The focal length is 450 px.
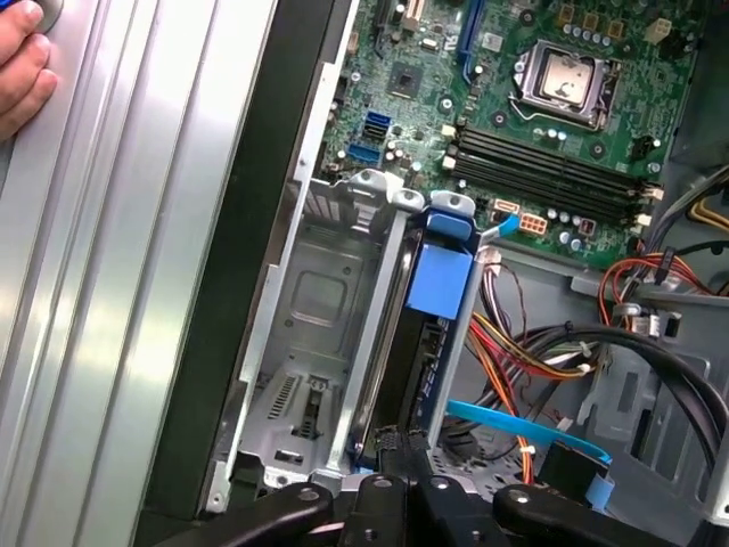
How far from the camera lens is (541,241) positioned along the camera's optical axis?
0.321 meters

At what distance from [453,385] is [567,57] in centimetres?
24.8

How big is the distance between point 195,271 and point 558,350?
0.268 m

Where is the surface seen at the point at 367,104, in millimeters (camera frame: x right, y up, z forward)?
(2, 121, 312)

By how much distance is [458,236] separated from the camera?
174 millimetres

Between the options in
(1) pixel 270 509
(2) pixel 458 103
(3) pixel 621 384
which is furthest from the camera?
(2) pixel 458 103

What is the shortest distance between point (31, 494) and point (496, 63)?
460 millimetres

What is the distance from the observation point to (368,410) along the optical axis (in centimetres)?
18.4

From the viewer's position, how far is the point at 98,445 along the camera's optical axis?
13.01 inches

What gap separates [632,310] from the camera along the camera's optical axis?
0.292 metres

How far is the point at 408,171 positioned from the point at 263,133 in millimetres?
173

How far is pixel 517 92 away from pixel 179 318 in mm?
293

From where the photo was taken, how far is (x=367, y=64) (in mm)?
312

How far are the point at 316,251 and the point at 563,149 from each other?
192 millimetres

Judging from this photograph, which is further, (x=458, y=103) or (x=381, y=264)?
(x=458, y=103)

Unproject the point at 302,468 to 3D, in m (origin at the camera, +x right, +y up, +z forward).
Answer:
(-0.025, -0.077, 0.182)

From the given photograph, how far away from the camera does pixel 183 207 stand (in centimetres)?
32.9

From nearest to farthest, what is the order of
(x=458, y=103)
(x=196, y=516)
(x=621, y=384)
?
(x=196, y=516) → (x=621, y=384) → (x=458, y=103)

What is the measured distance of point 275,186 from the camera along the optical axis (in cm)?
15.8

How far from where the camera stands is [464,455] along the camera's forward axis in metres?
0.277

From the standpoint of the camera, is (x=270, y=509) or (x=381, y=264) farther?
(x=381, y=264)

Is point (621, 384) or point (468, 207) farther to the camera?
point (621, 384)

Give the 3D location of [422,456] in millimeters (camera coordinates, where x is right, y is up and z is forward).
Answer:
(19, -57, 145)
